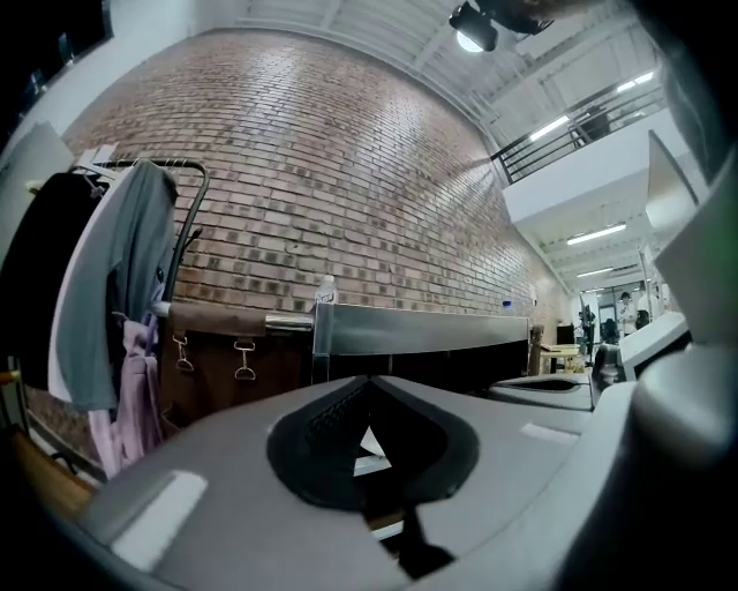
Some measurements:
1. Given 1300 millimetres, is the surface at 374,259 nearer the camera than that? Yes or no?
Yes.
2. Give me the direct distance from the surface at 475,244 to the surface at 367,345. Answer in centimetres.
Around 155.4 centimetres.
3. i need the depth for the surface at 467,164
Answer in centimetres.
Around 173.6 centimetres.
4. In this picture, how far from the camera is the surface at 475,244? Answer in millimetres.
Around 1383 millimetres.
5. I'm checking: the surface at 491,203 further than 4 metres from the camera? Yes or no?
No.
